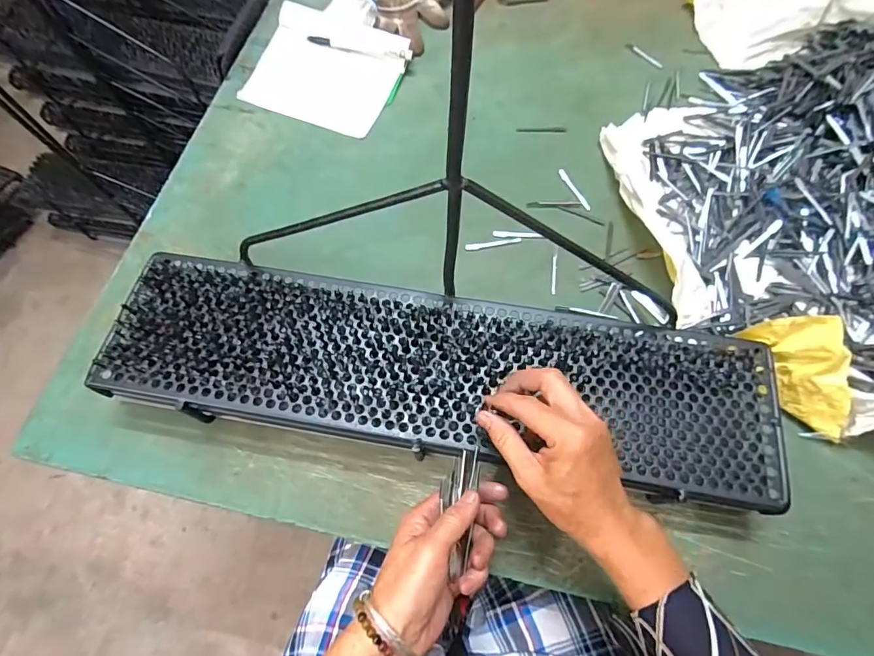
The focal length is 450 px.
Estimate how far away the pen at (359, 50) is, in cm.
64.9
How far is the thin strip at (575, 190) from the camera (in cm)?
56.7
